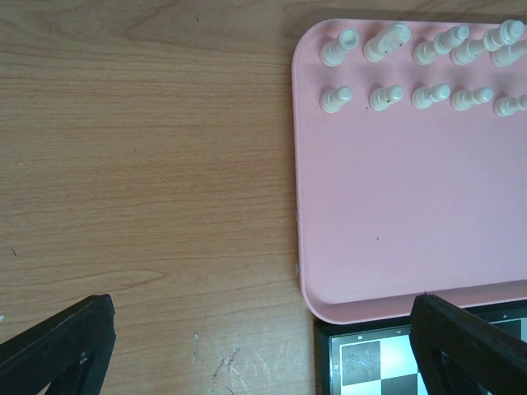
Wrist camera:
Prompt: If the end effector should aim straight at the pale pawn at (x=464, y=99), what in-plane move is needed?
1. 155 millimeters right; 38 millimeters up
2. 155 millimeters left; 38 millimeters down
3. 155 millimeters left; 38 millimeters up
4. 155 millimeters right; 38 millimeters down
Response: 1

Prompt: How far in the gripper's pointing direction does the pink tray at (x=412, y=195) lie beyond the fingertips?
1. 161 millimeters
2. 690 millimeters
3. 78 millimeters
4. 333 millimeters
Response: 1

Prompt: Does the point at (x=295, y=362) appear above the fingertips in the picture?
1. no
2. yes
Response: 1

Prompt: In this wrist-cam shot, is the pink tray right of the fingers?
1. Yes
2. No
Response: 1

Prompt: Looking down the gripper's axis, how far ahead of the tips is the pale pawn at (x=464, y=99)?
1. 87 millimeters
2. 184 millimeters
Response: 2

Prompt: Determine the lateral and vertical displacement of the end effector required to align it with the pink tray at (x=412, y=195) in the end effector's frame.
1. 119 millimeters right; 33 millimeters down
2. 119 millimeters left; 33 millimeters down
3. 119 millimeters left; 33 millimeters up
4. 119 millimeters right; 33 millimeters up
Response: 1

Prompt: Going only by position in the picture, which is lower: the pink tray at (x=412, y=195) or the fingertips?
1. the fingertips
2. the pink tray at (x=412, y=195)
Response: 1

